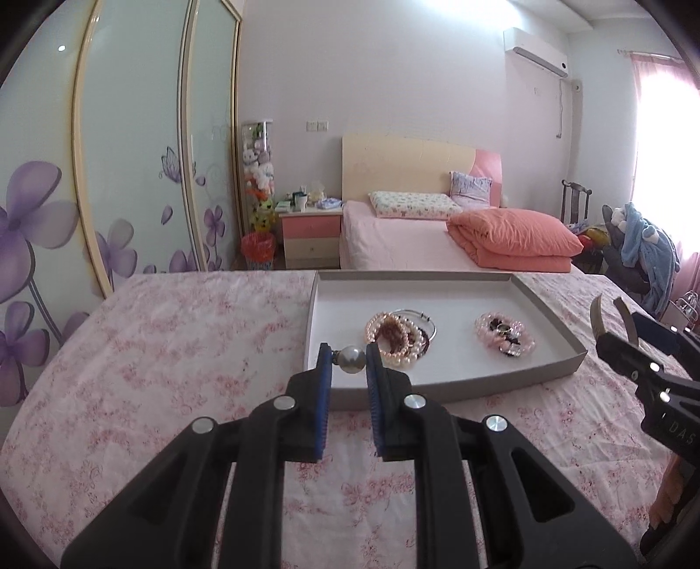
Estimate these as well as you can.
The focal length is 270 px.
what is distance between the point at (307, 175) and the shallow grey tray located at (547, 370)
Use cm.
It comes to 217.9 centimeters.
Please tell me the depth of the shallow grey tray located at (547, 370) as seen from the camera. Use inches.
About 8.5 inches from the camera.
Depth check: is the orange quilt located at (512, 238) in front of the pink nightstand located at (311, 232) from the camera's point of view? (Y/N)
Y
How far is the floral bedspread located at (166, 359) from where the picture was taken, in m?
Roughly 0.255 meters from the viewpoint.
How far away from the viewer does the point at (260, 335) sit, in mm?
It's 305 millimeters away.
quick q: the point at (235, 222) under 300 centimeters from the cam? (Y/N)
Y
